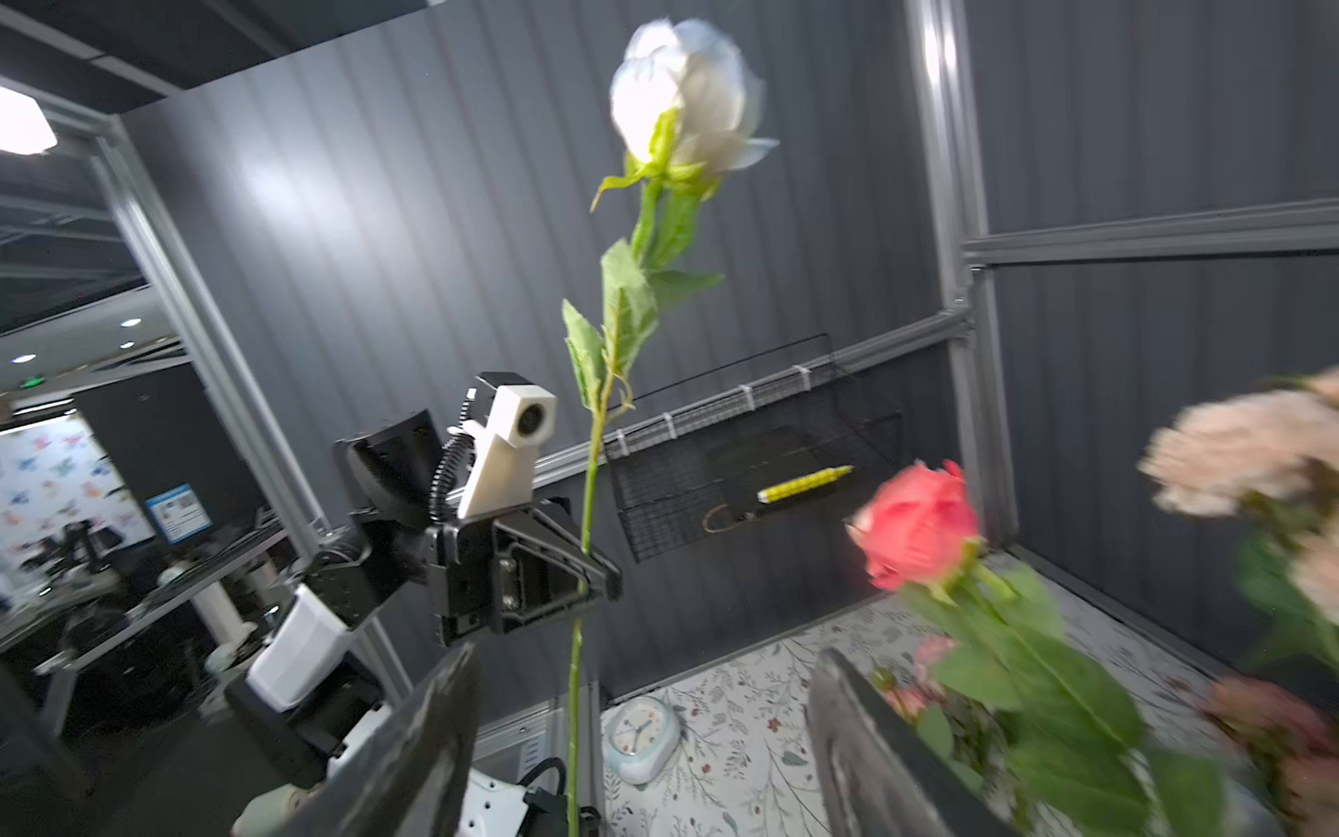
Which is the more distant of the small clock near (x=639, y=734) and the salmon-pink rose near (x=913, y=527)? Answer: the small clock
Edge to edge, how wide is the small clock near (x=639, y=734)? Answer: 3.8 in
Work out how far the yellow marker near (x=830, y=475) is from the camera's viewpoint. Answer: 23.2 in
